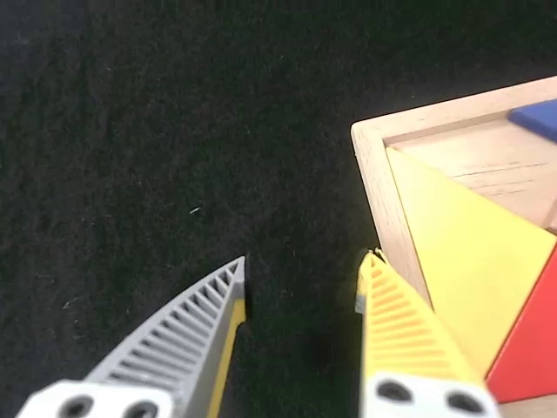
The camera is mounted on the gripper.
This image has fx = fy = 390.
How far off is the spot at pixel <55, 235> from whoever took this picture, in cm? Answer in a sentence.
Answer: From the lens, the spot at pixel <55, 235> is about 16.8 cm away.
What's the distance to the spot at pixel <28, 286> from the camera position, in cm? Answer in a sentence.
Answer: The spot at pixel <28, 286> is at a depth of 16.3 cm.
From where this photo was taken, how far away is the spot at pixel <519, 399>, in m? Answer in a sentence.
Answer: The spot at pixel <519, 399> has a depth from the camera of 0.125 m.
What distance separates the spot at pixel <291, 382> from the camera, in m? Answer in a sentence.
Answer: Looking through the camera, the spot at pixel <291, 382> is about 0.140 m away.
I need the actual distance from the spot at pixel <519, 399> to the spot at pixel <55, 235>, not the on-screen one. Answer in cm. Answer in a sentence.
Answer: The distance separating the spot at pixel <519, 399> and the spot at pixel <55, 235> is roughly 18.1 cm.
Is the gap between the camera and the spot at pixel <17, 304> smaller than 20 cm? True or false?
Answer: True.
